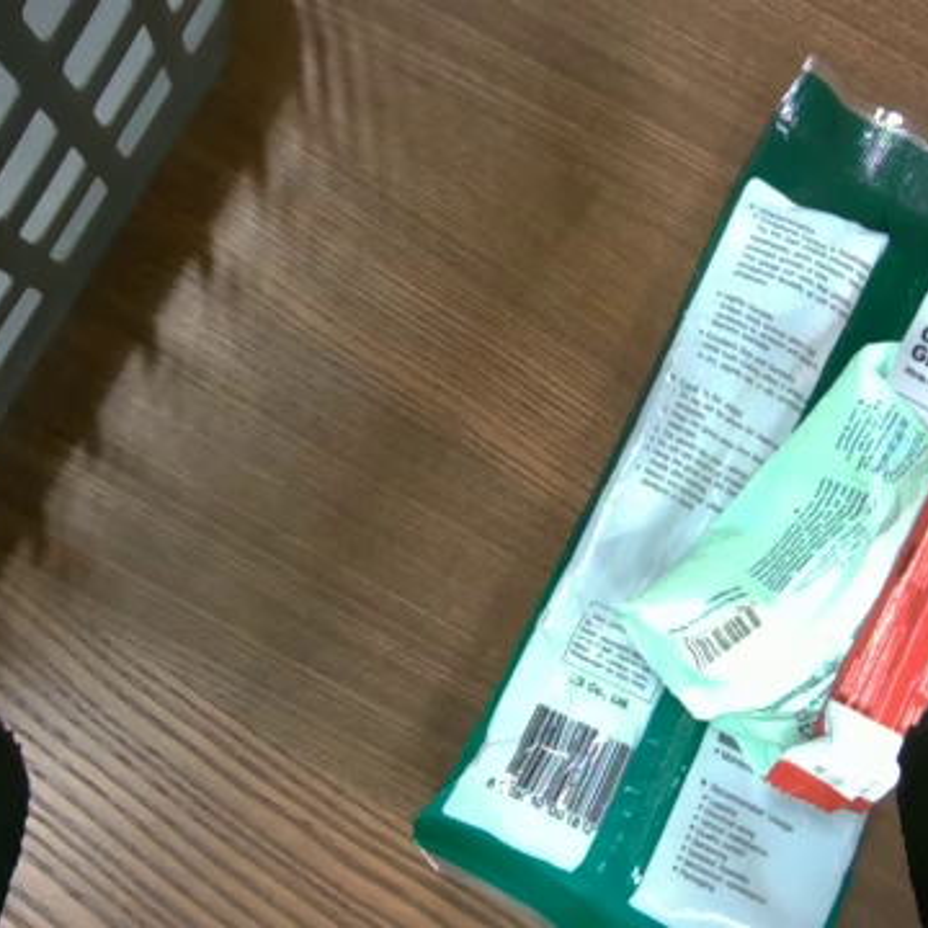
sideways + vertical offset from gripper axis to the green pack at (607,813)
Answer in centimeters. right by 4.6, down by 14.7
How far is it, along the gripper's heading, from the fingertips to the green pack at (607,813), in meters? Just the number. 0.122
